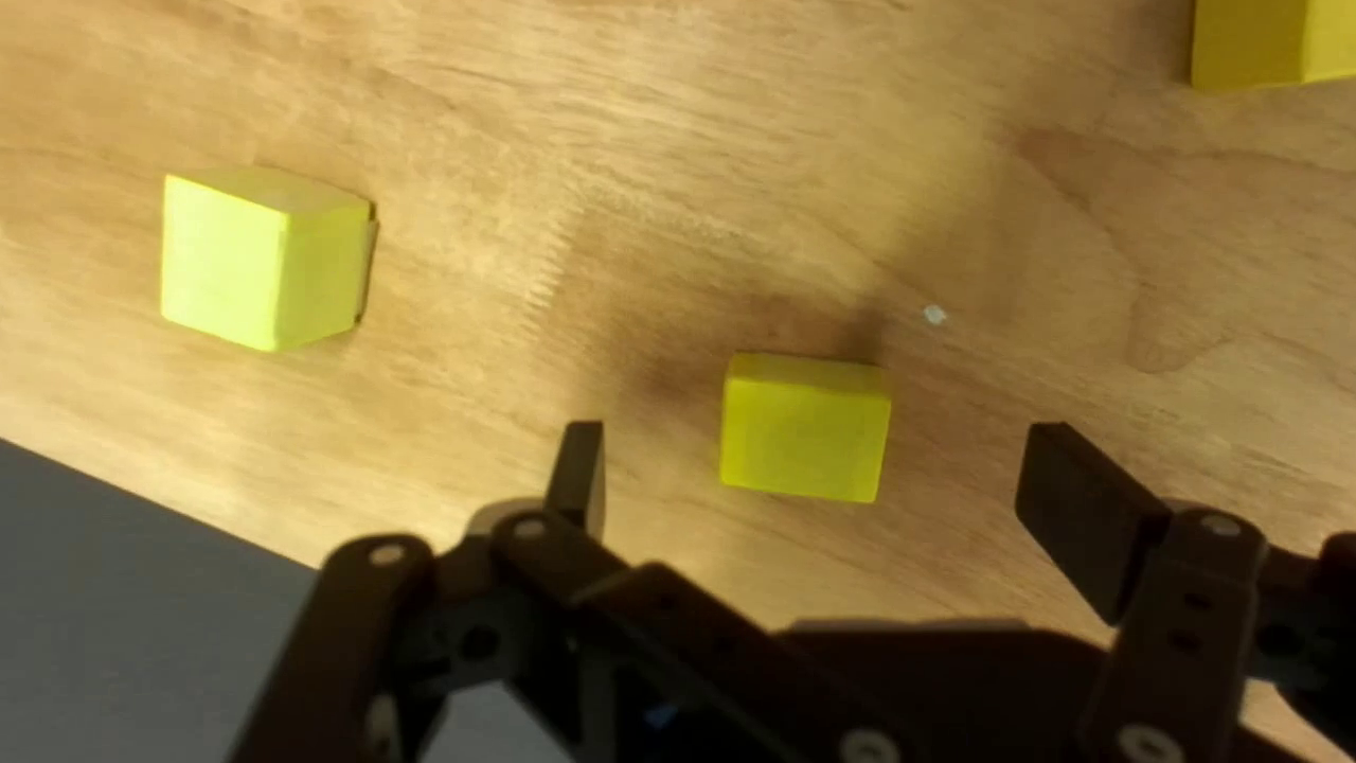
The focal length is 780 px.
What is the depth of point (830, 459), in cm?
17.7
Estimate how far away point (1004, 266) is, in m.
0.17
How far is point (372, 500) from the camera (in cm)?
22.5
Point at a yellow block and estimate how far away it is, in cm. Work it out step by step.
Location: (806, 436)
Endpoints: (721, 417), (887, 436)
Apparent span = sqrt((887 - 721)^2 + (436 - 417)^2) = 167 px
Real span ≈ 3.7 cm
Distance = focal length * real span / apparent span = 780 * 3.7 / 167 = 17.3 cm
